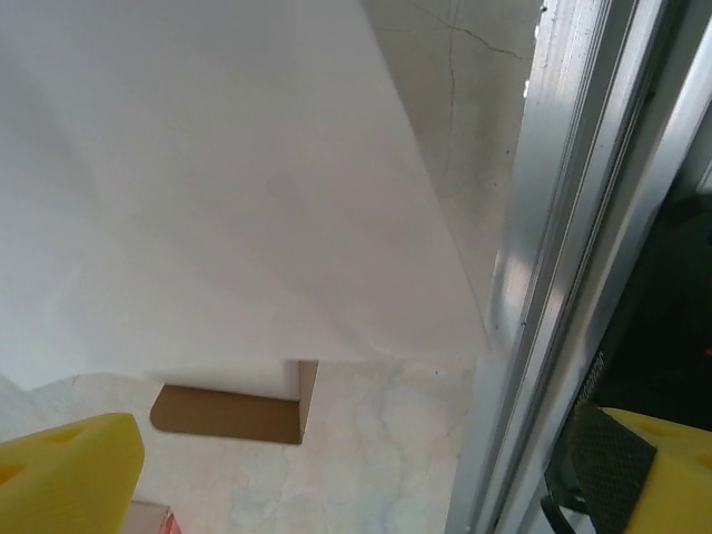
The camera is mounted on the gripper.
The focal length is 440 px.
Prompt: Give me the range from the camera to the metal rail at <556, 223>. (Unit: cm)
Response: 15.8 cm.

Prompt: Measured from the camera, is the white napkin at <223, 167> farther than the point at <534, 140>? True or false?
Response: False.

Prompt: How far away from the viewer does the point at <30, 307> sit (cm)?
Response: 14.9 cm.

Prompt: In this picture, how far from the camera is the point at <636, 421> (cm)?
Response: 8.2 cm.

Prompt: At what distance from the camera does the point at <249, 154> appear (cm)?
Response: 8.7 cm.

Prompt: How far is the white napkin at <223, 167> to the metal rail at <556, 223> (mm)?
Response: 122 mm.

